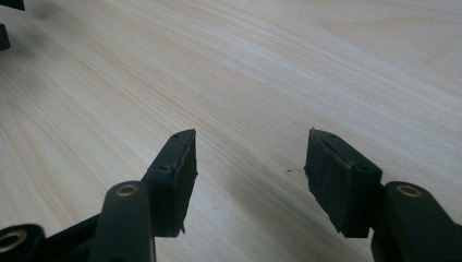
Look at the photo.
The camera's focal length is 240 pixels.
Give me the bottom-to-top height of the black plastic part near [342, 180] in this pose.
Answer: About 1.6 inches.
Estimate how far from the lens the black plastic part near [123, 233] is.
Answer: About 2.3 inches.
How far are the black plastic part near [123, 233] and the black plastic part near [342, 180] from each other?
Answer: About 2.9 inches.
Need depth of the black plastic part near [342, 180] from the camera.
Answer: About 3.4 inches.
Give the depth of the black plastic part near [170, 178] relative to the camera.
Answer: About 3.0 inches.
